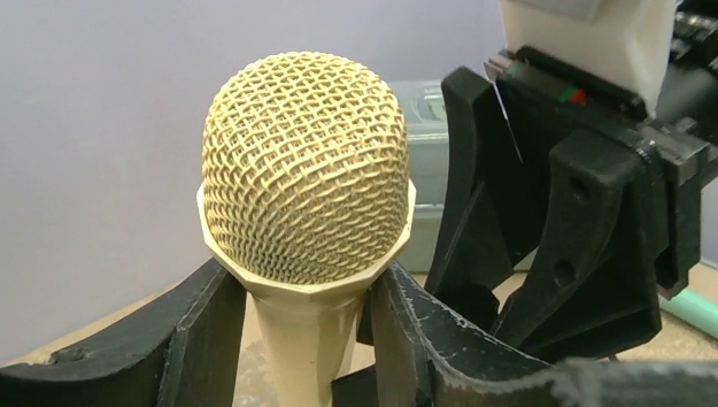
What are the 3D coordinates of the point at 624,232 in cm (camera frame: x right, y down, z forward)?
(8.0, 0.9, 15.4)

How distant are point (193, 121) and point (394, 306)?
0.600 meters

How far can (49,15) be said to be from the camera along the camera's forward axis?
49.9 cm

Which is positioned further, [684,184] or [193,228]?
[193,228]

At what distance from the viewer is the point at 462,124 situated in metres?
0.183

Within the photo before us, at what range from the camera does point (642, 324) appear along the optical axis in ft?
0.599

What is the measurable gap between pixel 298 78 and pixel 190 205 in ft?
2.067

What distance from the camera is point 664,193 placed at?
145 millimetres

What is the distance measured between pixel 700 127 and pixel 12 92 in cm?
60.2

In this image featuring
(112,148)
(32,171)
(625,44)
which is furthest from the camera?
(112,148)

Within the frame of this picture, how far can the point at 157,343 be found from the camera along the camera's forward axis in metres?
0.077

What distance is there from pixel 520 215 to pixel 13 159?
561 millimetres

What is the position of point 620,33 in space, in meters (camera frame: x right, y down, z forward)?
(0.069, -0.045, 0.131)

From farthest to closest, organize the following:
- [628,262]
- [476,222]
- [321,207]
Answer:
[476,222] > [628,262] > [321,207]

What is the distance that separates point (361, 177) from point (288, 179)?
14 mm

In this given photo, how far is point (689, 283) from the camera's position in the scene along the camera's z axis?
64.8cm

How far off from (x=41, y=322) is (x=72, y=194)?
17.8 centimetres

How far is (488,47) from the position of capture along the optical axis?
906 millimetres

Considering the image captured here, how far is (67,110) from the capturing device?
546mm

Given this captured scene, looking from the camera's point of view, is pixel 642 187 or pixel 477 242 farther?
pixel 477 242

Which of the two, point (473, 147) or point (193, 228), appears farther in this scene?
point (193, 228)

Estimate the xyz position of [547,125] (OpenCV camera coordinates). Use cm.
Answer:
(6.1, -2.5, 16.3)

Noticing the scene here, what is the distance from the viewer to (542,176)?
0.193 metres
